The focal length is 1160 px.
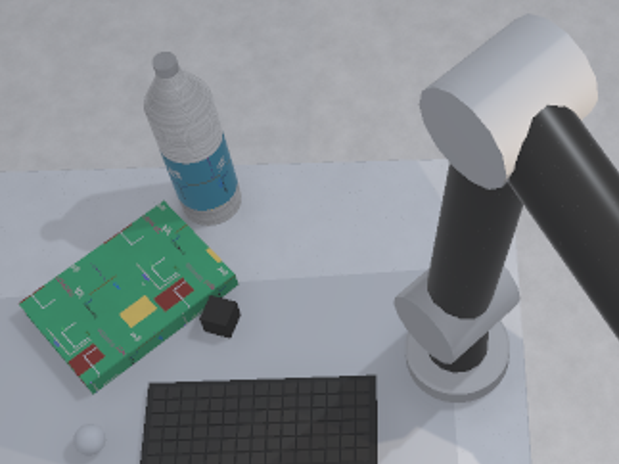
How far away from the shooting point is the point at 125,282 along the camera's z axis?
1.625 meters

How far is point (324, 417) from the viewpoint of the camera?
4.917 feet

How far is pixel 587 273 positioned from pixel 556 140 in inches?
4.40

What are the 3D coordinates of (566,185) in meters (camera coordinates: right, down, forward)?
(0.209, -0.039, 0.929)

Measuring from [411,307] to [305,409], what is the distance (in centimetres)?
23.0

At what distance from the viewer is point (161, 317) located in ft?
5.215

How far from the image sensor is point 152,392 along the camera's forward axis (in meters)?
1.550

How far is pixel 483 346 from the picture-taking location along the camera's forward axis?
4.800ft

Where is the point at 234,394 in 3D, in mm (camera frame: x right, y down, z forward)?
(-96, 212, 1531)

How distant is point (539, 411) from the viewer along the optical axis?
2465 mm

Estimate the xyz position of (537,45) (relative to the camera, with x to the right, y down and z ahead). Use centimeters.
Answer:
(19.1, -15.7, 95.9)

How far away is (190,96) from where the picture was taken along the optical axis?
1488 millimetres

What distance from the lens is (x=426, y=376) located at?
58.73 inches

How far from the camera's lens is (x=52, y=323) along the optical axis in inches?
63.17
